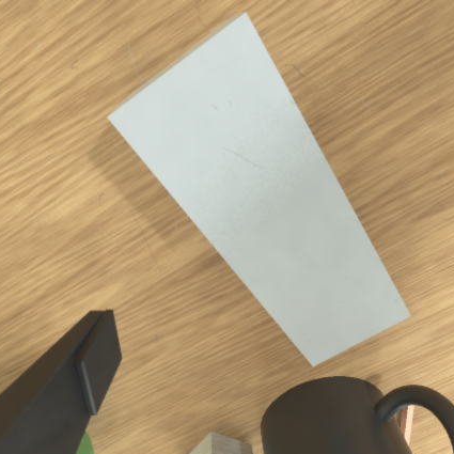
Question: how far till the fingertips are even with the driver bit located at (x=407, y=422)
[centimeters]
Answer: Roughly 8.0 cm ahead of the tips.

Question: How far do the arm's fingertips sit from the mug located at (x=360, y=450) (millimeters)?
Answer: It's 104 mm.

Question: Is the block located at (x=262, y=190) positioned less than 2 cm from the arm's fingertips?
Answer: no

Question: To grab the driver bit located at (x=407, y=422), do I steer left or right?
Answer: It's right for the driver bit located at (x=407, y=422).

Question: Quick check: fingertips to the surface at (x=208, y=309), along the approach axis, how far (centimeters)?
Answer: 6.5 cm more.

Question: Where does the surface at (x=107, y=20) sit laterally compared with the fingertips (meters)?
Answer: I'd say 0.061 m to the left.

